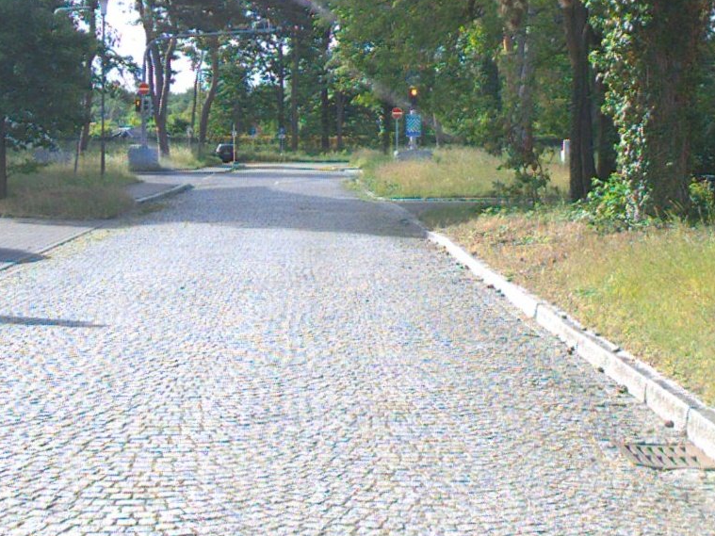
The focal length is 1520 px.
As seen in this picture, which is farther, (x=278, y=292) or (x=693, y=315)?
(x=278, y=292)

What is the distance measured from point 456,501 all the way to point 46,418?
9.36ft

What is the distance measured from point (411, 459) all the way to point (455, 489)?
2.15 ft

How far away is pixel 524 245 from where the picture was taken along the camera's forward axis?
19880mm

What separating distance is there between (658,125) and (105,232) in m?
11.4

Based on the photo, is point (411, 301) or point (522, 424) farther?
point (411, 301)

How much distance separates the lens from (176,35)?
7838 cm

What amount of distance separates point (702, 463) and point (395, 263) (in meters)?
11.6

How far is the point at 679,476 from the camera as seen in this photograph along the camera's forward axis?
25.2ft

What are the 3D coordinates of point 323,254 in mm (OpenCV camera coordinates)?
(-460, -174, 20702)

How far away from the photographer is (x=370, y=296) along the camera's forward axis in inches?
606

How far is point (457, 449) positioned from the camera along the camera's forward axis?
308 inches

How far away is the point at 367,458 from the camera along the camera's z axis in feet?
24.6

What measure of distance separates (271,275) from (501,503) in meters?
10.7

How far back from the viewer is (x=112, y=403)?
8.94m

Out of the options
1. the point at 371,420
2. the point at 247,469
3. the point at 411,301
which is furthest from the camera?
the point at 411,301

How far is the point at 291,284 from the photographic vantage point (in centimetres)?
1626

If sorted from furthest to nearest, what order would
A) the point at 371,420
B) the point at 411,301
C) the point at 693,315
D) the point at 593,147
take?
1. the point at 593,147
2. the point at 411,301
3. the point at 693,315
4. the point at 371,420

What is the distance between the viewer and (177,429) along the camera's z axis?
323 inches

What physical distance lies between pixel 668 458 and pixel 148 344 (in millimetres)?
4732

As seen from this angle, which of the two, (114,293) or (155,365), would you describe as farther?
(114,293)

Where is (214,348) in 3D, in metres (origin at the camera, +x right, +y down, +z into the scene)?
(-1.06, 0.56, 11.31)

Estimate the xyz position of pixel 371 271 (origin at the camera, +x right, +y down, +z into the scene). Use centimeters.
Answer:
(17, 4, 1812)
